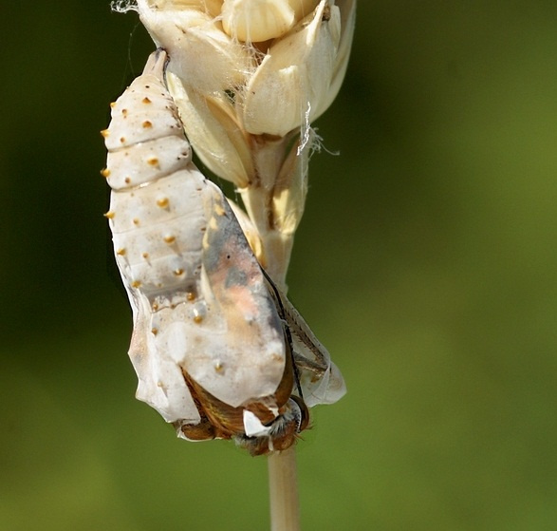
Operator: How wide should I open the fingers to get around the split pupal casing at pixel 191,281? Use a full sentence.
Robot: The width of the split pupal casing at pixel 191,281 is 0.007 m.
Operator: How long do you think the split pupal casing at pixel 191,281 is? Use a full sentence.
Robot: The real-world length of the split pupal casing at pixel 191,281 comes to approximately 0.021 m.
